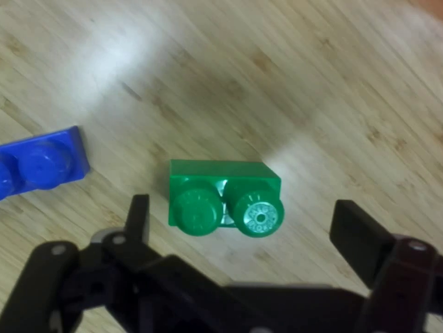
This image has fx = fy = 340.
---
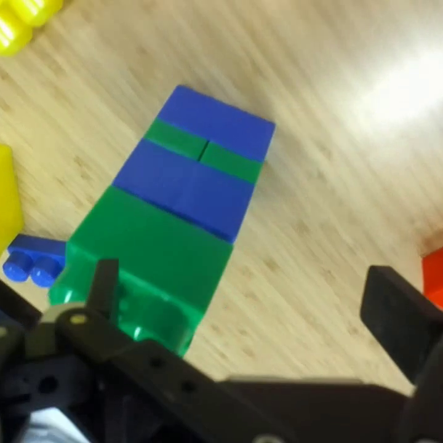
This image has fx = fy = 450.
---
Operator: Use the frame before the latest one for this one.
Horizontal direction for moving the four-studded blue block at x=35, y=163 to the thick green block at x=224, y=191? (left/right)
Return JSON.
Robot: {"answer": "right"}
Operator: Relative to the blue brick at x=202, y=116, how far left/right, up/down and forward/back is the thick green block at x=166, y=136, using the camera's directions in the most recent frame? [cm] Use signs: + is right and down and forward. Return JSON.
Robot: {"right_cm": -2.1, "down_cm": 1.4, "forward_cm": -1.3}
